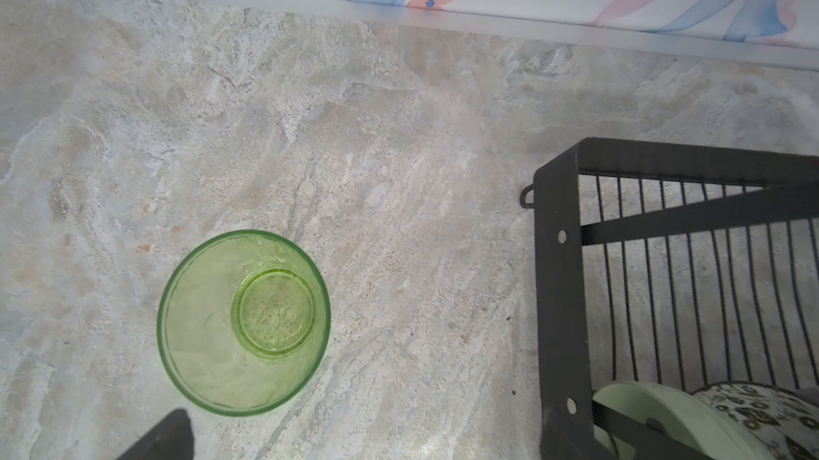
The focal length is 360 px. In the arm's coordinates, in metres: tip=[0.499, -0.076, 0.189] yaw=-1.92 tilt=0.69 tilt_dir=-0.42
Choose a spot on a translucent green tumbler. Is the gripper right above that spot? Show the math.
Translucent green tumbler: pixel (243, 317)
Where the gripper would land: (349, 352)
Error right in the image ≈ -0.077 m
Error up in the image ≈ 0.024 m
Image right, in the arm's axes = (cos(yaw), sin(yaw)) = (cos(-1.92), sin(-1.92)) = (-0.342, -0.940)
Image up, in the arm's axes = (-sin(yaw), cos(yaw)) = (0.940, -0.342)
Move = error right × image right + error up × image up = -0.077 × (-0.342, -0.940) + 0.024 × (0.940, -0.342) = (0.049, 0.064) m
New position = tip + move = (0.499, -0.076) + (0.049, 0.064) = (0.548, -0.012) m
Length of the move = √(0.049² + 0.064²) = 0.081 m
Lined up (within 0.02 m)? 0.081 ≥ 0.02, so no
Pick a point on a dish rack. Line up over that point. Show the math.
Dish rack: pixel (679, 227)
Where the gripper would land: (349, 352)
Error right in the image ≈ 0.141 m
Error up in the image ≈ 0.061 m
Image right, in the arm's axes = (cos(yaw), sin(yaw)) = (cos(-1.92), sin(-1.92)) = (-0.342, -0.940)
Image up, in the arm's axes = (-sin(yaw), cos(yaw)) = (0.940, -0.342)
Move = error right × image right + error up × image up = 0.141 × (-0.342, -0.940) + 0.061 × (0.940, -0.342) = (0.009, -0.153) m
New position = tip + move = (0.499, -0.076) + (0.009, -0.153) = (0.508, -0.229) m
Length of the move = √(0.009² + (-0.153)²) = 0.153 m
Lined up before the move (within 0.02 m)? 0.153 ≥ 0.02, so no
